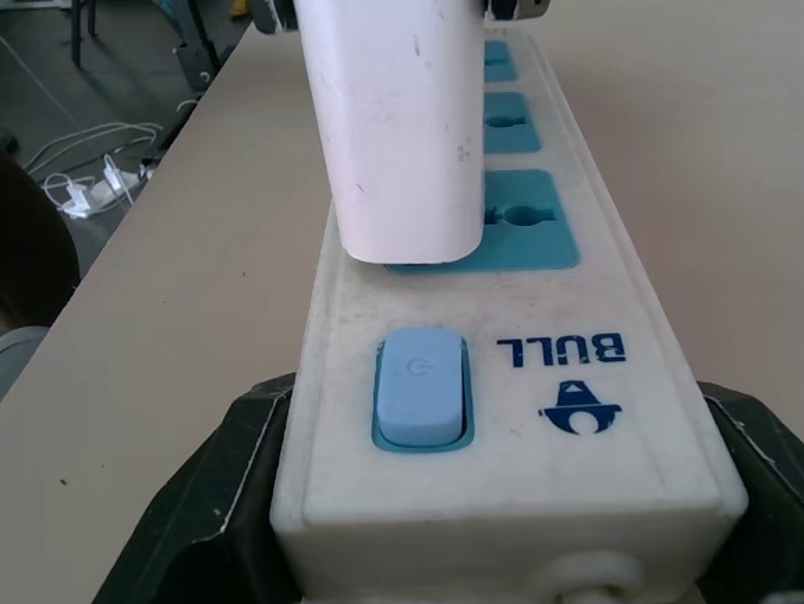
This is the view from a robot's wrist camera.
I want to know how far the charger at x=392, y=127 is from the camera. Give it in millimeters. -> Somewhere near 69 mm.
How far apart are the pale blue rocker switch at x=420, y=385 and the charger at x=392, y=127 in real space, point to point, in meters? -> Straight line: 0.033 m.
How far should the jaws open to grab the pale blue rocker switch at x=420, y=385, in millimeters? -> I'd estimate 11 mm.
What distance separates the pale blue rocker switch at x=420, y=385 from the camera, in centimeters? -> Around 6.9 cm.
